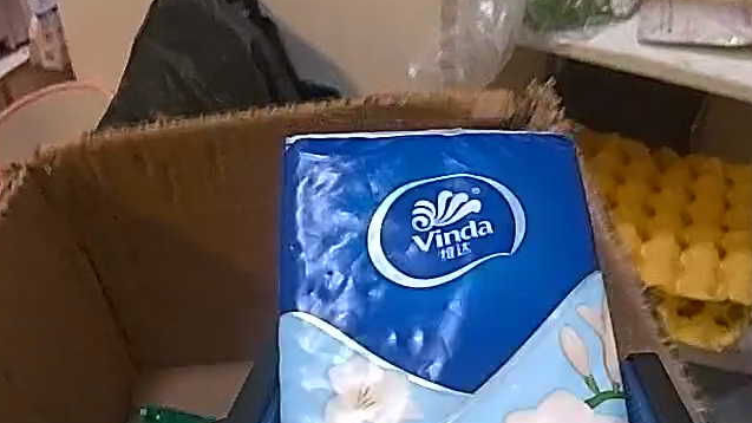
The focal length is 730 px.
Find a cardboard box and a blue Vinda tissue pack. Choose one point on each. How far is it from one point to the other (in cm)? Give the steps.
Cardboard box: pixel (123, 265), depth ≈ 31.0 cm
Blue Vinda tissue pack: pixel (451, 397), depth ≈ 9.8 cm
Offset in the image plane ≈ 15.5 cm
Depth offset = 31.0 - 9.8 = 21.2 cm
Distance = √(offset in the image plane² + depth offset²) = √(15.5² + 21.2²) = 26.3 cm
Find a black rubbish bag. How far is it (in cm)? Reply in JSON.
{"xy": [209, 51], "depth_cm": 73.1}
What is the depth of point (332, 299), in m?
0.10
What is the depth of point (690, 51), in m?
0.68
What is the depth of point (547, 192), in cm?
12.0
